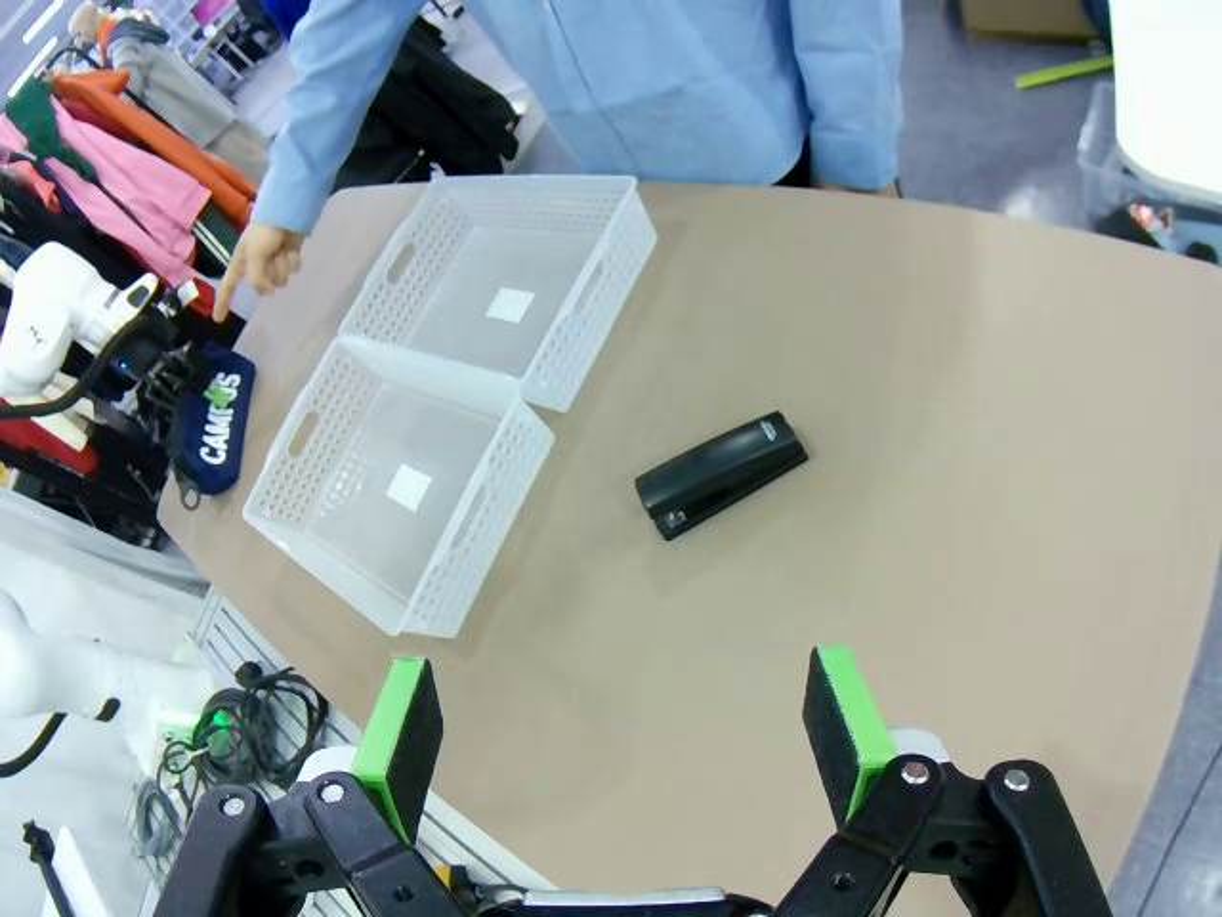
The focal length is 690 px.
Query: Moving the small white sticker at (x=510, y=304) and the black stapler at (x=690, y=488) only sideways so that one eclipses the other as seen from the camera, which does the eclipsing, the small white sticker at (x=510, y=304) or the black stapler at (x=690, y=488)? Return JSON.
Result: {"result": "the black stapler"}
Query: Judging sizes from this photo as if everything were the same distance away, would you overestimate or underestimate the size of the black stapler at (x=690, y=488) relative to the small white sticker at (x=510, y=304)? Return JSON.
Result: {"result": "overestimate"}
